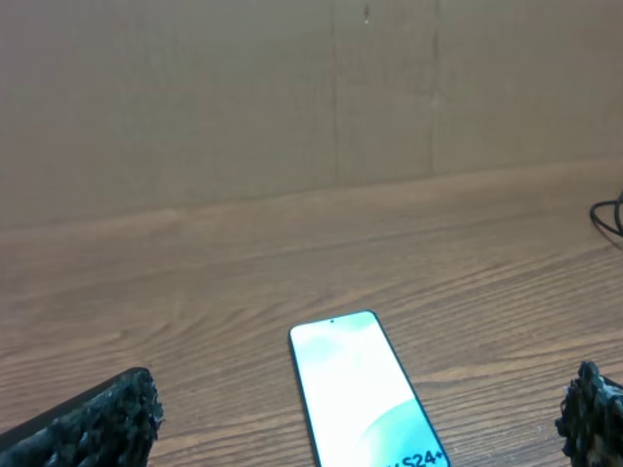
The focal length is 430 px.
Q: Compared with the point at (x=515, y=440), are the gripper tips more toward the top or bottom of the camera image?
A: The gripper tips are nearer the top of the camera image than the point at (x=515, y=440).
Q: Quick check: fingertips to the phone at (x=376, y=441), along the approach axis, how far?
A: Around 114 millimetres forward.
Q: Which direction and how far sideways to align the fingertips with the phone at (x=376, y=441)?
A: About 4 millimetres to the right, I think.
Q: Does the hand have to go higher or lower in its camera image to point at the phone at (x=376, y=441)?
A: The gripper should go down.
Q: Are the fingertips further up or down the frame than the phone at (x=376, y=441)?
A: In the frame, the fingertips appear further up.
